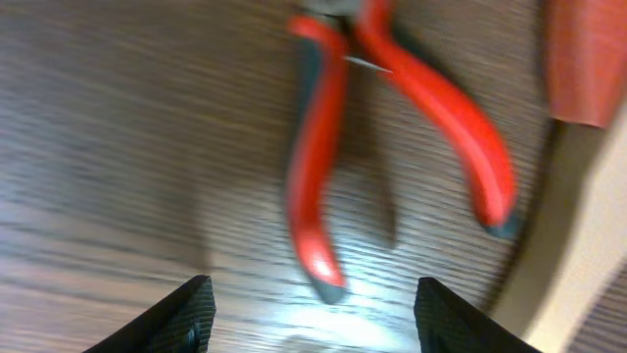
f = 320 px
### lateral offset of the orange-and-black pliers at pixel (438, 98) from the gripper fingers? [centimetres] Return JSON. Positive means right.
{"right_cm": 3.5}

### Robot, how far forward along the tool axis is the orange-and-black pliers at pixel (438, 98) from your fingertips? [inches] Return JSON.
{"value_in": 0.7}

